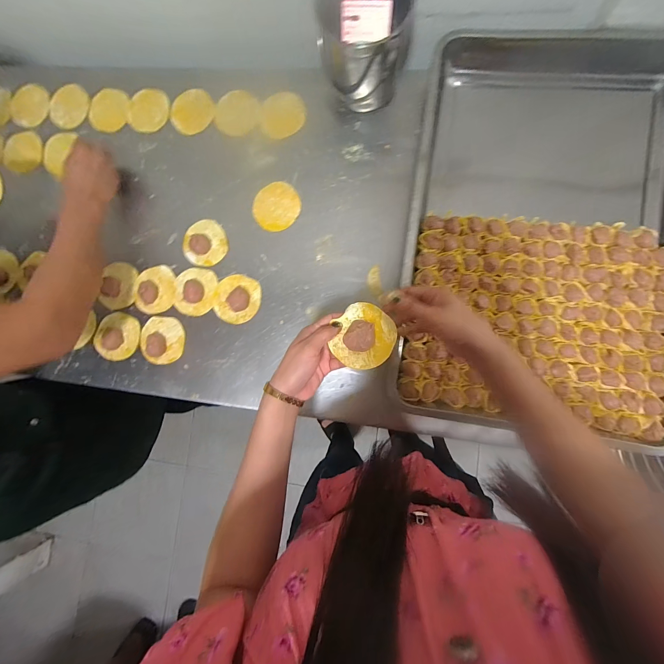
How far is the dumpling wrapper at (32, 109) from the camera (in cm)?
61.9
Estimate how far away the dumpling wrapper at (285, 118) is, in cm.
55.7
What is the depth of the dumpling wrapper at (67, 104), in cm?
61.6
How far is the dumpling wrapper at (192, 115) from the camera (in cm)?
58.2
